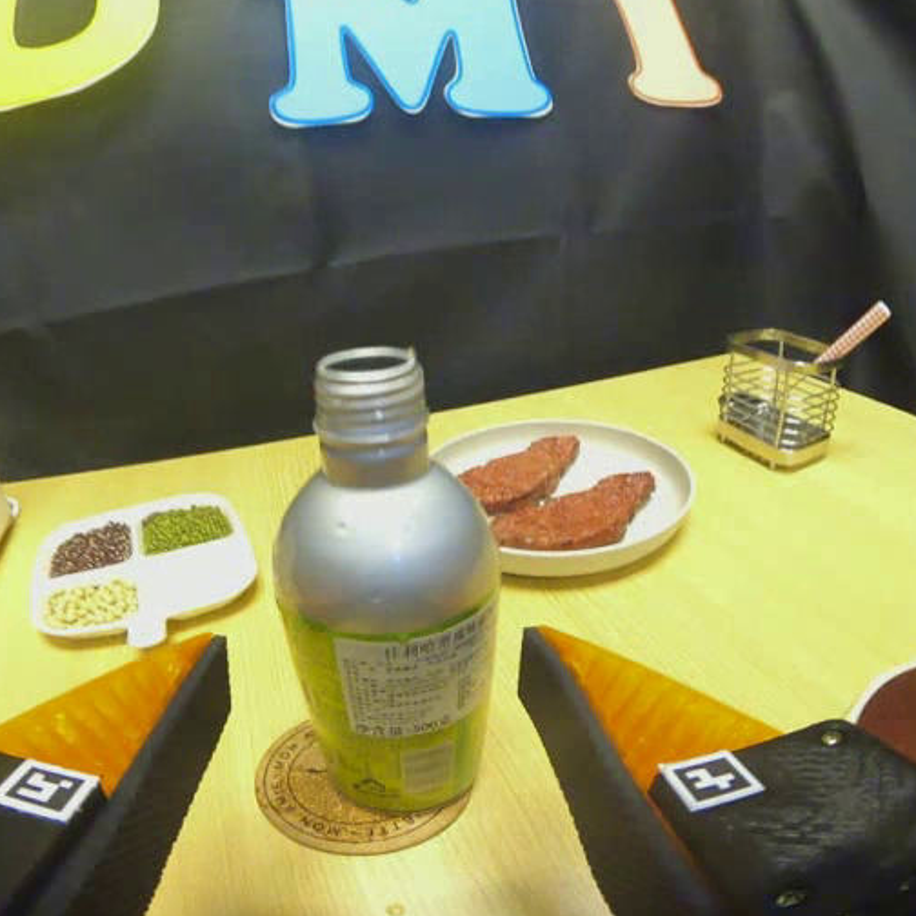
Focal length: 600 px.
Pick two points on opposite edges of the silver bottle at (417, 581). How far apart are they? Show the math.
Real size ≈ 5.5 cm
Endpoints: (273, 581), (498, 581)
Size in the image = 498 - 273 = 225 px
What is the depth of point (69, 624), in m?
0.293
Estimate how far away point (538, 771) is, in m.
0.193
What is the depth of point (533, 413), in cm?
57.2
